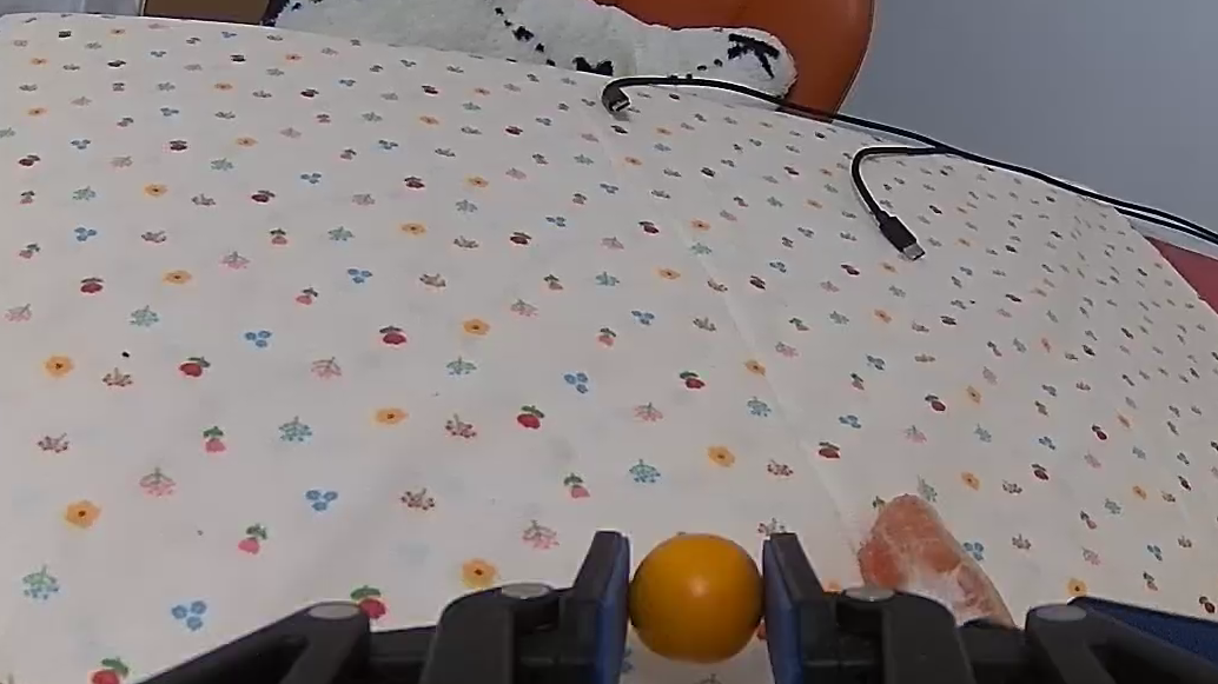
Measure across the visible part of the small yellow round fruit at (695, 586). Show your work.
Actual span ≈ 2.1 cm
Endpoints: (695, 535), (695, 662)
Apparent span = 662 − 535 = 127 px
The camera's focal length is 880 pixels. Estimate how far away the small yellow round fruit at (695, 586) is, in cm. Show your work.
Distance = focal length × actual span ÷ apparent span = 880 × 2.1 ÷ 127 = 14.6 cm
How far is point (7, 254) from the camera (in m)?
0.189
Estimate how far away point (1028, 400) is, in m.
0.326
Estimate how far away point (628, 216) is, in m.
0.327
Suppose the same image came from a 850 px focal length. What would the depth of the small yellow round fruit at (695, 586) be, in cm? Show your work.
Distance = focal length × actual span ÷ apparent span = 850 × 2.1 ÷ 127 = 14.1 cm
